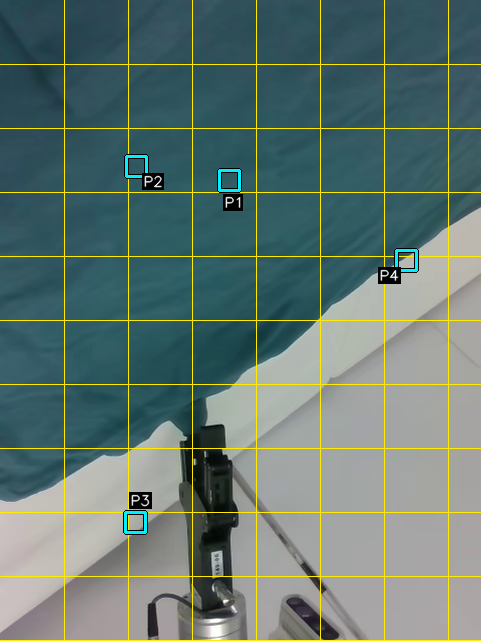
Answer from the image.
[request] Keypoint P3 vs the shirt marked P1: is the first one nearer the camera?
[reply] no
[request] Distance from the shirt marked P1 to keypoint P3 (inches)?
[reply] 21 in
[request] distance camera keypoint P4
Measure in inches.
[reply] 27 in
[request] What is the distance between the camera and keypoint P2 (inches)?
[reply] 11 in
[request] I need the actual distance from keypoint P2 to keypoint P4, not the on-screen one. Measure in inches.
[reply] 18 in
